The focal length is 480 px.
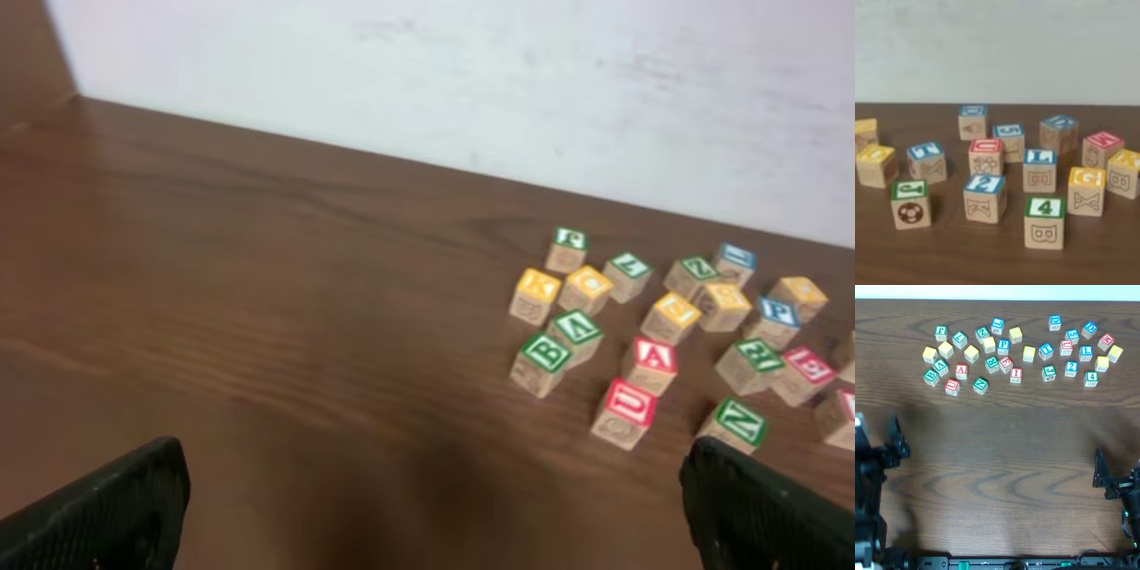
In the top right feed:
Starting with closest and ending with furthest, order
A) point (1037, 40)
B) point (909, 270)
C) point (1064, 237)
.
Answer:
point (909, 270), point (1064, 237), point (1037, 40)

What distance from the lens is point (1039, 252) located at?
36.8 centimetres

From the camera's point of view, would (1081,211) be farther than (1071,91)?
No

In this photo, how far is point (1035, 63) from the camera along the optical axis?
60.7 centimetres

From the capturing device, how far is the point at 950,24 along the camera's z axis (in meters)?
0.600

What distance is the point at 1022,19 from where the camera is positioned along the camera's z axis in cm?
58.5

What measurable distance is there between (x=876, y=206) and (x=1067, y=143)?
20.6 cm

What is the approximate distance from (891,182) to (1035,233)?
0.560ft

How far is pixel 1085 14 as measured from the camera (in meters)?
0.573

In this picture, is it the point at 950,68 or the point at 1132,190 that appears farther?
the point at 950,68

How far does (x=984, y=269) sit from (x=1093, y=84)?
0.334 m

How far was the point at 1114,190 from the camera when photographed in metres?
0.434

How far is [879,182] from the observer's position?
45.7cm

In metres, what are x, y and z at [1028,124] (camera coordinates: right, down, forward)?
(0.037, -0.020, 0.577)

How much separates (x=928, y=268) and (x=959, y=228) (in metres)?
0.053

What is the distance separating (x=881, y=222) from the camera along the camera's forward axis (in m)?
0.412

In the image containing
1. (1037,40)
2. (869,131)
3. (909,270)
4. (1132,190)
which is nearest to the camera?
(909,270)

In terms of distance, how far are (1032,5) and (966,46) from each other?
9.6cm

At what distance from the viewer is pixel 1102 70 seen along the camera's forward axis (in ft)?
1.966

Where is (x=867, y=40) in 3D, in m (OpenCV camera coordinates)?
(-0.169, -0.132, 0.624)

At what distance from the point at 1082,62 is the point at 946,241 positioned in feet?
1.037

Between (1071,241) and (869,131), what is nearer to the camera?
(1071,241)

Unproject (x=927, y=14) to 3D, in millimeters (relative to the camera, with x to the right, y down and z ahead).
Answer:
(-87, -158, 598)
